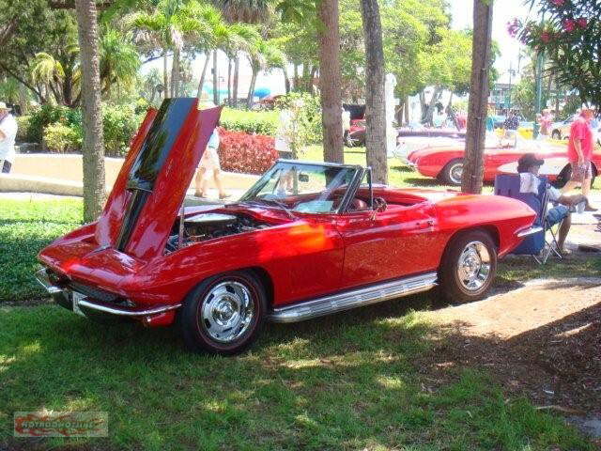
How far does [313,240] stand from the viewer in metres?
5.67

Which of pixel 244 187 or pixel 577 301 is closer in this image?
pixel 577 301

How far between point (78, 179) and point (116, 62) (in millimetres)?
8175

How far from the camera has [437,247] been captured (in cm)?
651

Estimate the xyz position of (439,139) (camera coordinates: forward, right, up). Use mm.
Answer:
(19812, 3649, 2263)

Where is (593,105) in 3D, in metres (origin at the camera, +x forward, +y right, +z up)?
(5.17, 2.02, 0.82)

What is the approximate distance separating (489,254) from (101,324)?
3512 millimetres

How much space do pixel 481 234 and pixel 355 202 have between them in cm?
131

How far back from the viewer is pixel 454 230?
6.59 meters

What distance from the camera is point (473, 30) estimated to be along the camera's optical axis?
9344mm

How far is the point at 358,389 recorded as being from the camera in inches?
186

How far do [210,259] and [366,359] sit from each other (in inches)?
51.6

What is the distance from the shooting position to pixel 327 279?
19.0ft

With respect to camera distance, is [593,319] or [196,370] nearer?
[196,370]

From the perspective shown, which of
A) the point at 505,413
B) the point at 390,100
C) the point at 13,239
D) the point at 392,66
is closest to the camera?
the point at 505,413

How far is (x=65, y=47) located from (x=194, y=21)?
4.20m

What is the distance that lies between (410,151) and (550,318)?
12883 mm

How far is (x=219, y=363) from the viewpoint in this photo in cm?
513

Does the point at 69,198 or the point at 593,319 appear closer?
the point at 593,319

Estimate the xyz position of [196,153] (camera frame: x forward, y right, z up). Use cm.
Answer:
(543, -75, 52)

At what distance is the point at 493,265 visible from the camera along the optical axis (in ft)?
22.9

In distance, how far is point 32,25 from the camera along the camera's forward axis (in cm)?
2353

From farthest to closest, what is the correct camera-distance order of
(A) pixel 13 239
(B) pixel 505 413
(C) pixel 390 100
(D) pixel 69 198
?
(C) pixel 390 100, (D) pixel 69 198, (A) pixel 13 239, (B) pixel 505 413
